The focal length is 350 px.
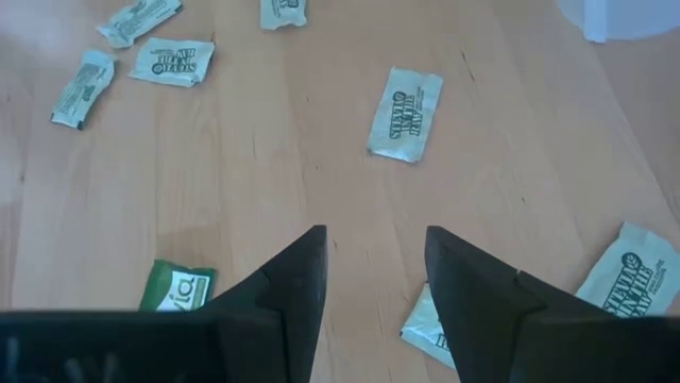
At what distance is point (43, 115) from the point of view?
0.802 feet

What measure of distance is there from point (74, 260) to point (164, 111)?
0.357ft

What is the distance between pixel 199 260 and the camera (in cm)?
20.0

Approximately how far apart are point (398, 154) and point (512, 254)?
82mm

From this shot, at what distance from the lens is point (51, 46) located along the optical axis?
0.862 feet

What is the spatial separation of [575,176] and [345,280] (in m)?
0.14

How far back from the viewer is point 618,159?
0.19 metres

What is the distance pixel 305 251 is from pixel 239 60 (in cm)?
19.6

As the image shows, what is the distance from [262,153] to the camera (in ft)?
0.70

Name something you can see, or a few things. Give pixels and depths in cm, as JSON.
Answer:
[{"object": "green sachet", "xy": [179, 287], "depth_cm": 19.3}]

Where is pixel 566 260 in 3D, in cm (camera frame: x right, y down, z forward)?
(11.9, 3.5, 17.6)

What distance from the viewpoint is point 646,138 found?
18.9 centimetres

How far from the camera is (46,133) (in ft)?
0.79

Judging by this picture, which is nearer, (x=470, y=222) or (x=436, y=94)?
(x=470, y=222)

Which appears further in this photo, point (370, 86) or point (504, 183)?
point (370, 86)

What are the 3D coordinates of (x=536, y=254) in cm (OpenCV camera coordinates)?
(10.4, 3.3, 17.8)

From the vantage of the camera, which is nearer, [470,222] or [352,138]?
[470,222]

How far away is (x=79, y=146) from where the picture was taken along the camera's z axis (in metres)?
0.23
